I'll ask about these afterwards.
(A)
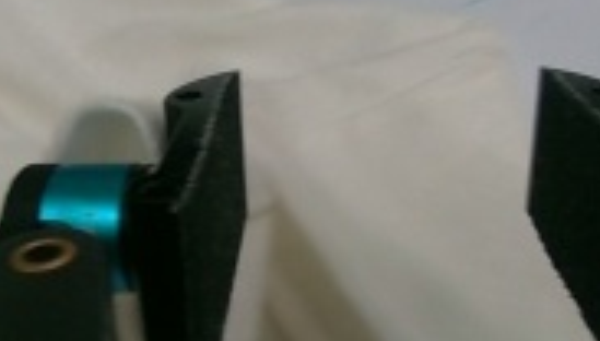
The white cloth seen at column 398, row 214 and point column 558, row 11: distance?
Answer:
About 88mm.
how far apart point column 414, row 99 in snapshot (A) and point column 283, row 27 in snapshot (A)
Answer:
About 52mm.
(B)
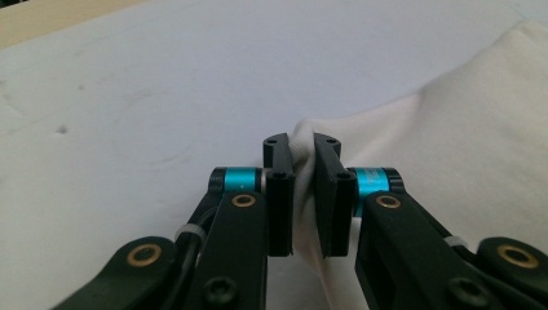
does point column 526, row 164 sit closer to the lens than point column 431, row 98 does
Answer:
Yes.
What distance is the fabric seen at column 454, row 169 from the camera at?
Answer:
About 139mm.
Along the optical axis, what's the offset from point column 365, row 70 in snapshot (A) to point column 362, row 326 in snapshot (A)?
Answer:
About -44mm.
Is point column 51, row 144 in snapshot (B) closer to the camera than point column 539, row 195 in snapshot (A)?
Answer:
No.
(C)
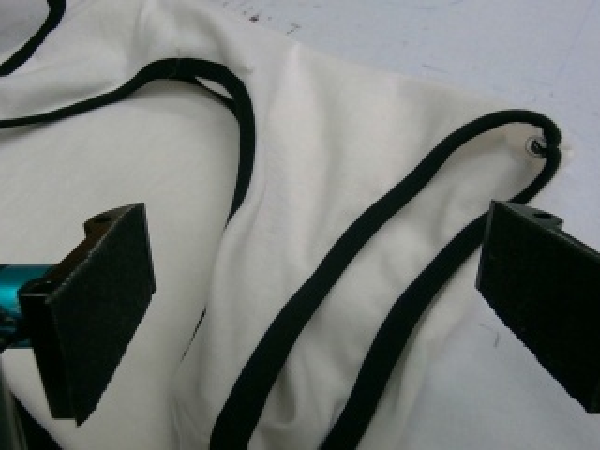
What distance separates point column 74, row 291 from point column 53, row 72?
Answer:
About 231mm.
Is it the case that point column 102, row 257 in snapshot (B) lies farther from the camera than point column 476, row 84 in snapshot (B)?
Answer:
No.
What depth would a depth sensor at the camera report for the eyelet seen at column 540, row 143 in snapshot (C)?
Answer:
About 167mm.
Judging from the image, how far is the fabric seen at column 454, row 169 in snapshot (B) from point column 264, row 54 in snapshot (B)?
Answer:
About 133mm.
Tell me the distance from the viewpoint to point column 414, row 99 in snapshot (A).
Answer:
About 169mm.
